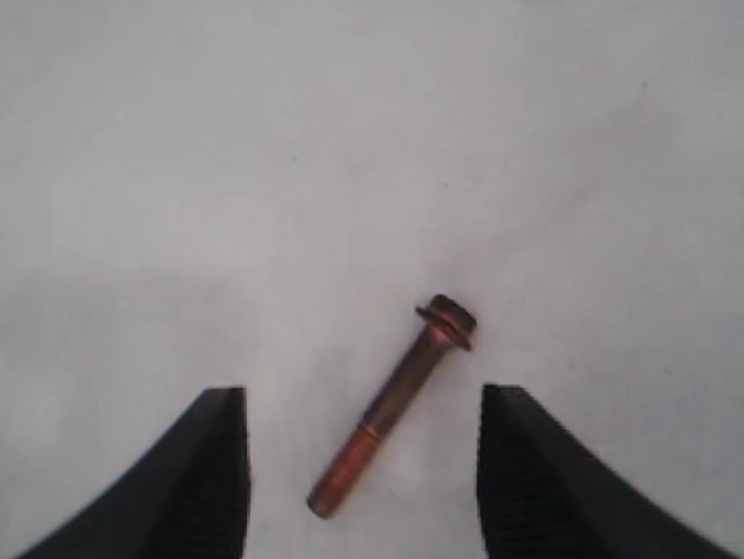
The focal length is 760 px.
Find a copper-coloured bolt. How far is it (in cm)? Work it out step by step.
Pixel: (385, 409)
Opposite edges: (312, 488), (462, 306)
Apparent size = sqrt((462 - 312)**2 + (488 - 306)**2) = 236 px
Actual size ~ 6.6 cm
Depth = focal length * actual size / apparent size = 760 * 6.6 / 236 = 21.3 cm
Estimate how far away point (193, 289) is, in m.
0.242
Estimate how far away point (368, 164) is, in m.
0.245
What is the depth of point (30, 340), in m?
0.247
